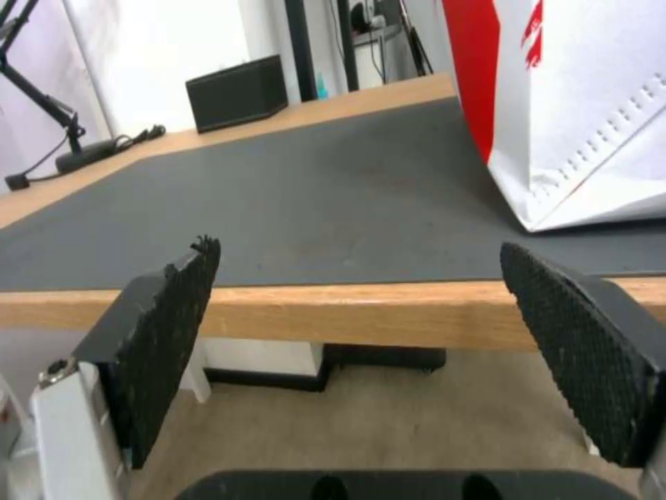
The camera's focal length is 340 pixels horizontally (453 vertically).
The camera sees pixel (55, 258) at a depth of 39.2 centimetres.
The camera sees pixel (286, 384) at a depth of 127.7 centimetres.
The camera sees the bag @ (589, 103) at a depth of 18.2 centimetres.
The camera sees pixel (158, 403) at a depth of 8.6 centimetres.
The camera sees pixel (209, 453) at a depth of 115.7 centimetres.
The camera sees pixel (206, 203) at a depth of 41.1 centimetres.
